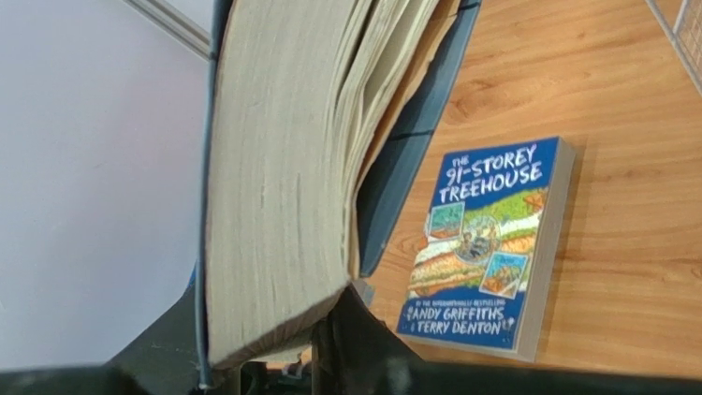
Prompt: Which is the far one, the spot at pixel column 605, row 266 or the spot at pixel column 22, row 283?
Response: The farther one is the spot at pixel column 22, row 283.

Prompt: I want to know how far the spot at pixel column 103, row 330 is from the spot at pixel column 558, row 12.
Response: approx 30.0in

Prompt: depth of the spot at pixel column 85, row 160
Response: It's 34.9in away.

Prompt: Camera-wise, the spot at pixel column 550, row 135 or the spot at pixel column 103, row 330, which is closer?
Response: Going with the spot at pixel column 550, row 135.

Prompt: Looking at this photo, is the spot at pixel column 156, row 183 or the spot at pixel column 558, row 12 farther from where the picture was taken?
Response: The spot at pixel column 156, row 183, it's more distant.

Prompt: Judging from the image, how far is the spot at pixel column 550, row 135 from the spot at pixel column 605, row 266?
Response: I get 5.9in.

